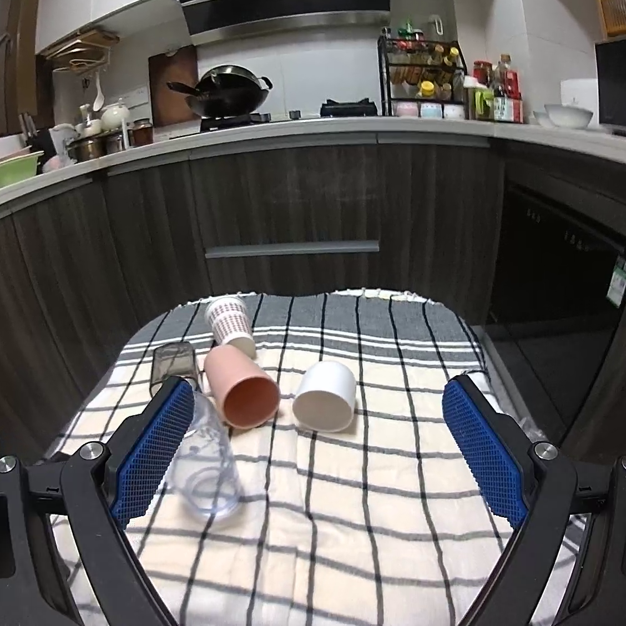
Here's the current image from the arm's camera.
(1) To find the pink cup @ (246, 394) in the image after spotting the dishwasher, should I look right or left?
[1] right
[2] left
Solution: 2
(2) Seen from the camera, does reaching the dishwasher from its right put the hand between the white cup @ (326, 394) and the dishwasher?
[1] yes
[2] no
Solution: 2
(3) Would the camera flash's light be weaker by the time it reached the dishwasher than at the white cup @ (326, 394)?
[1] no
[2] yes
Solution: 2
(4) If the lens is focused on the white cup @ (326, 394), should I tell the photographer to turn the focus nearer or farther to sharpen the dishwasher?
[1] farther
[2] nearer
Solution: 1
